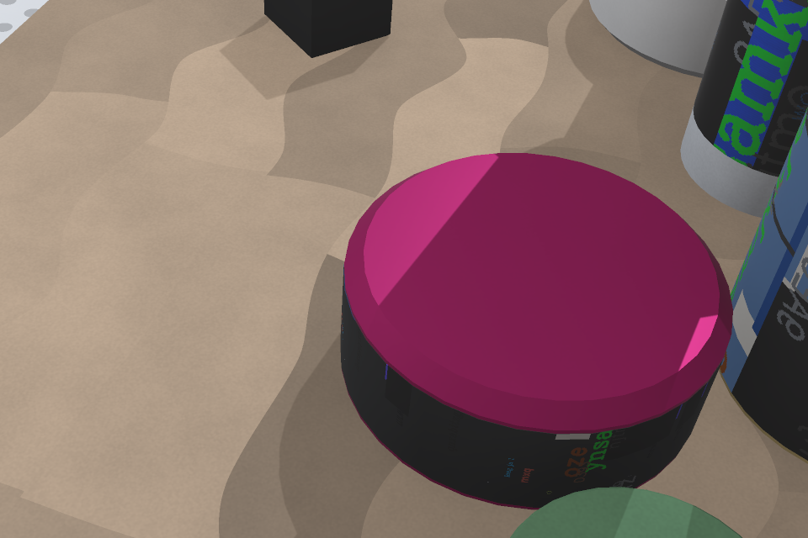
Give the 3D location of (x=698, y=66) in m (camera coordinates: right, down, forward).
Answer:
(0.097, -0.067, 0.341)

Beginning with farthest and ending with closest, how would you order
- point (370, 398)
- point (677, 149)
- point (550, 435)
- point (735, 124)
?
1. point (677, 149)
2. point (735, 124)
3. point (370, 398)
4. point (550, 435)

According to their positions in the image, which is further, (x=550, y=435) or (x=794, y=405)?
(x=794, y=405)

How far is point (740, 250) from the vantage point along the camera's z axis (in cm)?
28.5

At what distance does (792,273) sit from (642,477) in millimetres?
52

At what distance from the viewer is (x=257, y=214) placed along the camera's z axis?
0.923ft

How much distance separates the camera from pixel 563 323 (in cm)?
21.1

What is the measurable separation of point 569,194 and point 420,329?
2.27 inches

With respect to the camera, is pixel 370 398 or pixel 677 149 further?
pixel 677 149

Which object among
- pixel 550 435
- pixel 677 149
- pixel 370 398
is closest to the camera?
pixel 550 435

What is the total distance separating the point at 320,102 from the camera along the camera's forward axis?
1.053 ft

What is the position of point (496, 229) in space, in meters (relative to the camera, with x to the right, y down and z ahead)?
(0.021, -0.009, 0.231)

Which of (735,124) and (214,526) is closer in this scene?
(214,526)

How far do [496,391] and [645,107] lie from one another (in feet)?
0.545

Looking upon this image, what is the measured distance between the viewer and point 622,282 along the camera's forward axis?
221 millimetres

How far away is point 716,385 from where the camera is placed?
249mm

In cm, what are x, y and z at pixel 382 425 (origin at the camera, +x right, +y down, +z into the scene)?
(-0.5, 3.3, 22.0)

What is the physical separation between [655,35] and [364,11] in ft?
0.315

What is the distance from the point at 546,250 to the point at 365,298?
0.043 m

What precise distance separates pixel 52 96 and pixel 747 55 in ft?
0.661

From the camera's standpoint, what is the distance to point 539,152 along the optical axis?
1.019 ft

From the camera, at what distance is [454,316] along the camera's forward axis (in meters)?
0.210

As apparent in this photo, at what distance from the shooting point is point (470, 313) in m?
0.211
